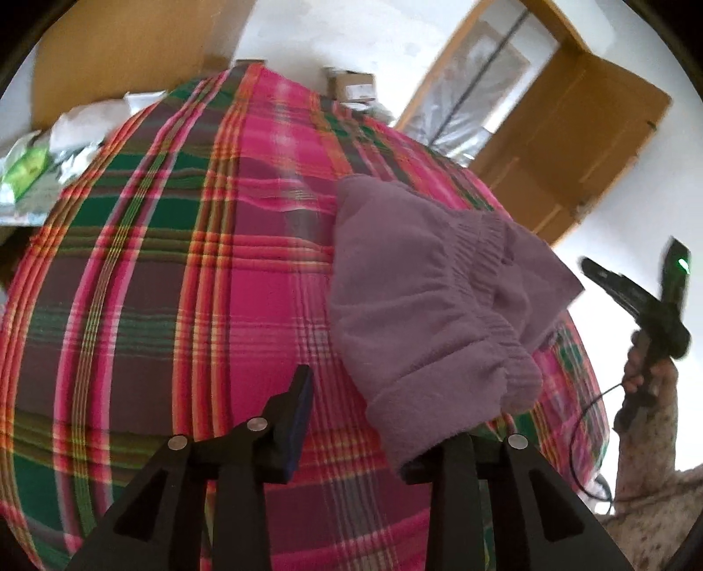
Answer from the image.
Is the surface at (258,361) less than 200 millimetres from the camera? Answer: Yes
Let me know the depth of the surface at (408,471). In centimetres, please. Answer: About 7.3 centimetres
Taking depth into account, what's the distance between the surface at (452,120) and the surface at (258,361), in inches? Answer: About 81.1 inches
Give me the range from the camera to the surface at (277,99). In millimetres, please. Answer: About 390 millimetres
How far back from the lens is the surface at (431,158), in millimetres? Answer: About 539 millimetres
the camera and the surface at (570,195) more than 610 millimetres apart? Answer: Yes
